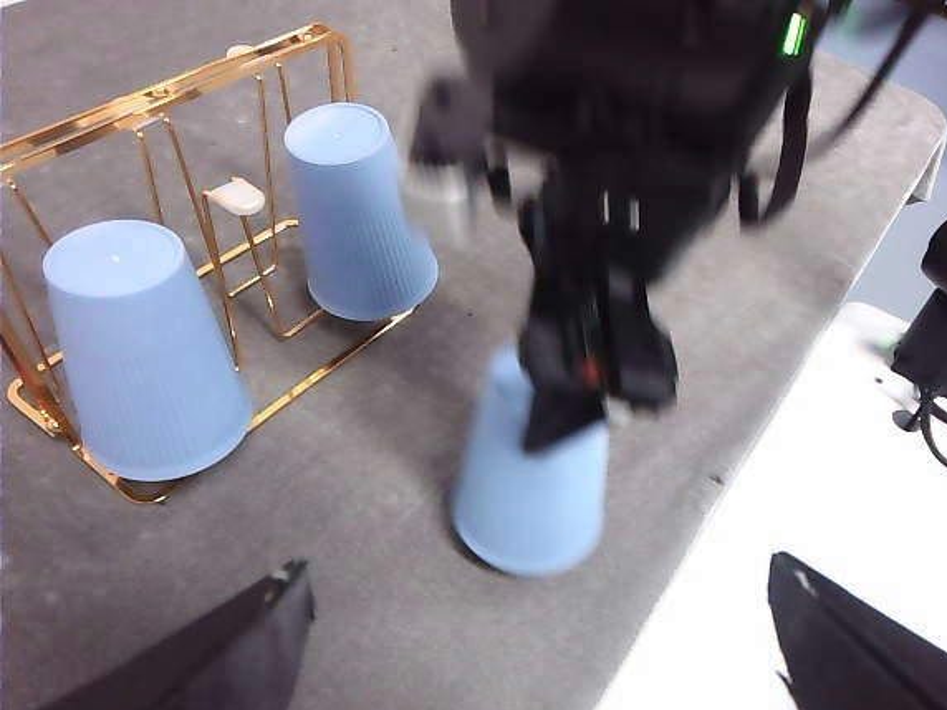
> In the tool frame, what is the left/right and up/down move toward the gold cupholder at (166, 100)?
Left: 18.2 cm and up: 7.8 cm.
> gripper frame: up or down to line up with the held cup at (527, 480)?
Down.
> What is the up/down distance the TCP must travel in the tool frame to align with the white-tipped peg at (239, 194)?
Up: 3.5 cm.
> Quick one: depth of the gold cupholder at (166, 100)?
36.3 cm.
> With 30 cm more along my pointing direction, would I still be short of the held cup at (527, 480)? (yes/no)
No.
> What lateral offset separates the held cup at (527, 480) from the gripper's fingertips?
Left: 0.8 cm.
